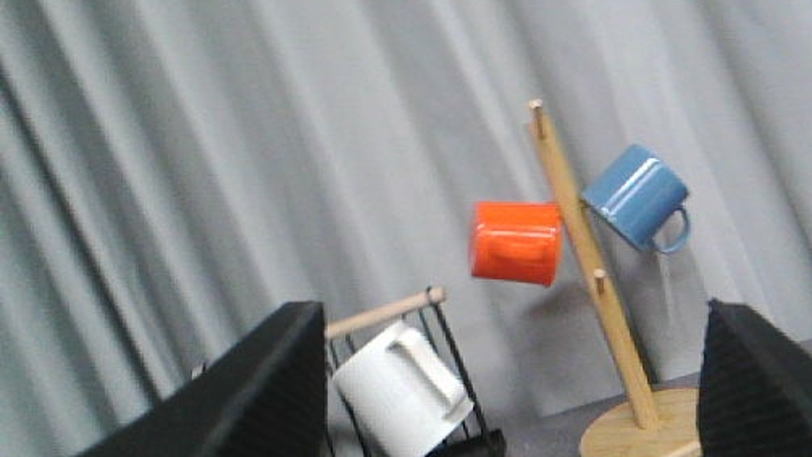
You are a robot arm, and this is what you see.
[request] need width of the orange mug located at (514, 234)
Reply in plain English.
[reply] 7.7 cm
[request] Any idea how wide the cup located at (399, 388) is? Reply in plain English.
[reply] About 8.1 cm.
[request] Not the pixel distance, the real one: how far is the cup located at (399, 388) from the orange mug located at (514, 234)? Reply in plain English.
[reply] Roughly 15.9 cm in a straight line.
